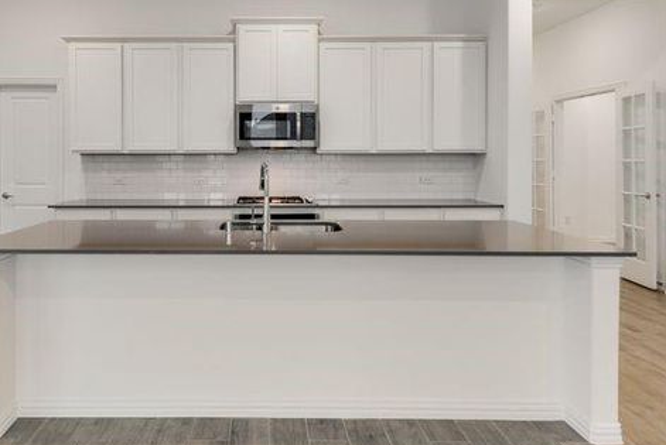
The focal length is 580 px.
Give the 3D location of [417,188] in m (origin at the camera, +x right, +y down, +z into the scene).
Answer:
(0.81, -0.36, 5.95)

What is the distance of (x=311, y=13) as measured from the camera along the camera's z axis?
5670mm

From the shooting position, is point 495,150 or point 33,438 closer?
point 33,438

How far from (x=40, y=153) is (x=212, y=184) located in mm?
1791

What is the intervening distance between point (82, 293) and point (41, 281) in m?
0.21

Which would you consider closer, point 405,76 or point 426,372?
point 426,372

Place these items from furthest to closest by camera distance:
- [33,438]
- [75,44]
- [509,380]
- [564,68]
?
[564,68], [75,44], [509,380], [33,438]

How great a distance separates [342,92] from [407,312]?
2912mm

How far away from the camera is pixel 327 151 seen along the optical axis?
18.0 feet

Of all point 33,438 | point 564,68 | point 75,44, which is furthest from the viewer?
point 564,68

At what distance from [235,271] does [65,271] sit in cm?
86

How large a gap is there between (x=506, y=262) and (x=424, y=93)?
280 centimetres

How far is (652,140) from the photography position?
20.4 ft

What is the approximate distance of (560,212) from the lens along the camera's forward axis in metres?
8.25

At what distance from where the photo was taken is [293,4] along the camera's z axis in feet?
18.5

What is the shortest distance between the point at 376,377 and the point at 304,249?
86cm

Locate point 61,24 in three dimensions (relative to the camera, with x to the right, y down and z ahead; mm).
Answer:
(-2731, -1988, 5395)

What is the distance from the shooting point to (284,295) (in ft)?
9.82

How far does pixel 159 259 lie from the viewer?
2.89 m

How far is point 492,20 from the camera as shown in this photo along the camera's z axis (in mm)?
5412

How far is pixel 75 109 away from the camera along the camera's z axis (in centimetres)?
510

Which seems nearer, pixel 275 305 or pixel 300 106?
pixel 275 305

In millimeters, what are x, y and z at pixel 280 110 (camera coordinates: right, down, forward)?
(-497, -1039, 5268)
